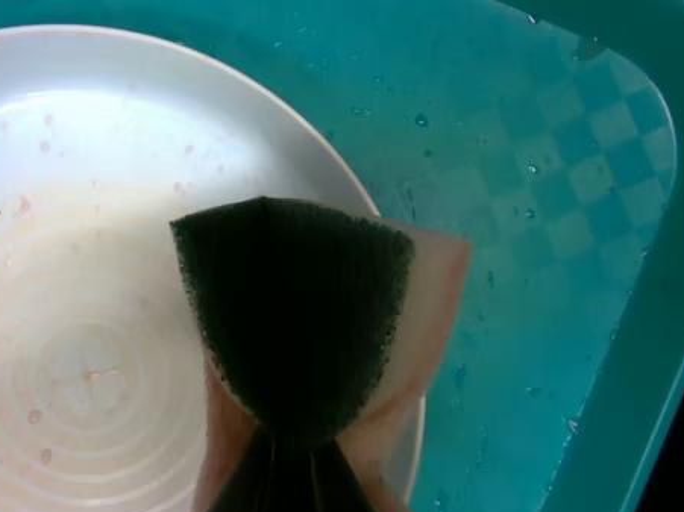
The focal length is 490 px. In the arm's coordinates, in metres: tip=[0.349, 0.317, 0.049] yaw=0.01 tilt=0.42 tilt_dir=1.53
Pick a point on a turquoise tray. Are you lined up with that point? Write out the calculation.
Turquoise tray: at (548, 126)
Spot straight below the gripper: (286, 386)
Offset right in the image ≈ 0.079 m
Offset up in the image ≈ 0.078 m
Image right, in the arm's axes = (cos(yaw), sin(yaw)) = (cos(0.01), sin(0.01)) = (1.000, 0.010)
Image up, in the arm's axes = (-sin(yaw), cos(yaw)) = (-0.010, 1.000)
Move = offset right × image right + offset up × image up = 0.079 × (1.000, 0.010) + 0.078 × (-0.010, 1.000) = (0.078, 0.079) m
New position = tip + move = (0.349, 0.317) + (0.078, 0.079) = (0.427, 0.396) m
Length of the move = √(0.078² + 0.079²) = 0.111 m
Lined up (within 0.02 m)? 0.111 ≥ 0.02, so no
